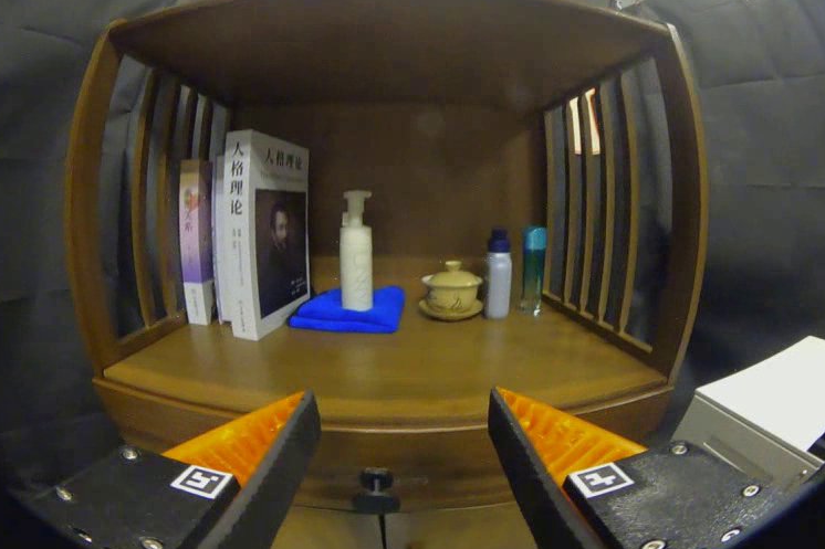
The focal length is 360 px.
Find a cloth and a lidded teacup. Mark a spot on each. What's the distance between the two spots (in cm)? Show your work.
Cloth: pixel (342, 319), depth ≈ 42.7 cm
Lidded teacup: pixel (450, 288), depth ≈ 45.0 cm
Gap across the image ≈ 14.0 cm
Depth gap = 45.0 - 42.7 = 2.3 cm
Total distance = √(gap across the image² + depth gap²) = √(14.0² + 2.3²) = 14.2 cm
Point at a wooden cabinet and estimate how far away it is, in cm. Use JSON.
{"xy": [393, 382], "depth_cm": 29.6}
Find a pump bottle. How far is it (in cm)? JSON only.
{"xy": [355, 250], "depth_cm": 46.0}
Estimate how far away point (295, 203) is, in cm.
47.1
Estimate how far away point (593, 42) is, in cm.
27.3
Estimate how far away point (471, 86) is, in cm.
45.6
